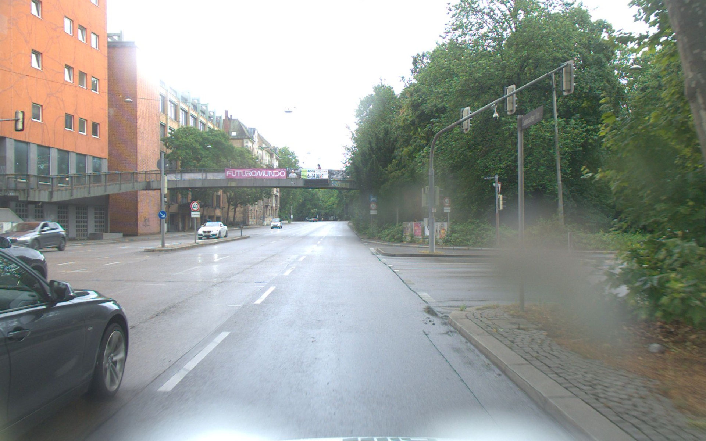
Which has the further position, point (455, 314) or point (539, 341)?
point (455, 314)

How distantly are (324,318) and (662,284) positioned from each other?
488 centimetres

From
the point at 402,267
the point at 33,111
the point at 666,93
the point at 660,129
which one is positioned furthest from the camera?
the point at 33,111

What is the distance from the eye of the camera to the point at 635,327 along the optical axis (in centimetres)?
776

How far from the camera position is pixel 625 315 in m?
8.32

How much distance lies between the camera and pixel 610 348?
265 inches

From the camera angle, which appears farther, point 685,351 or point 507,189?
point 507,189

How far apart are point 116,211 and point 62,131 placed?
46.0 feet

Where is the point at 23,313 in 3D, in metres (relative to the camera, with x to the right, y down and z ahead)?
(-2.04, 0.56, 3.62)

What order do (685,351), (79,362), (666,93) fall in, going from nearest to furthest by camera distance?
(79,362) → (685,351) → (666,93)

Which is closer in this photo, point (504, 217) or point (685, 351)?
point (685, 351)

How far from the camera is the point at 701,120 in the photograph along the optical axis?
8.48 m

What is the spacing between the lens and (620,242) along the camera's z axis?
371 inches

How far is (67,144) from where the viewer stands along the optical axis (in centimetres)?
5041

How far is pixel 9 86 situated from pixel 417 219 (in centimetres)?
3180

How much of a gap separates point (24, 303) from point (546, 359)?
16.0ft

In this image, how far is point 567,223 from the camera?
37611 millimetres

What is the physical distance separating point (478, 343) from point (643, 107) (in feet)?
14.6

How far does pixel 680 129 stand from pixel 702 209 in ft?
6.76

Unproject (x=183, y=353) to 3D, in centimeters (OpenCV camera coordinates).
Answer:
(-202, 150, 683)

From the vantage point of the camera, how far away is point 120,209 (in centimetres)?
6234

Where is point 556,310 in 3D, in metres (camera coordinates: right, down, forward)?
(3.22, 1.45, 9.65)

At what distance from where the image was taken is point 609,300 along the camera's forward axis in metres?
8.09
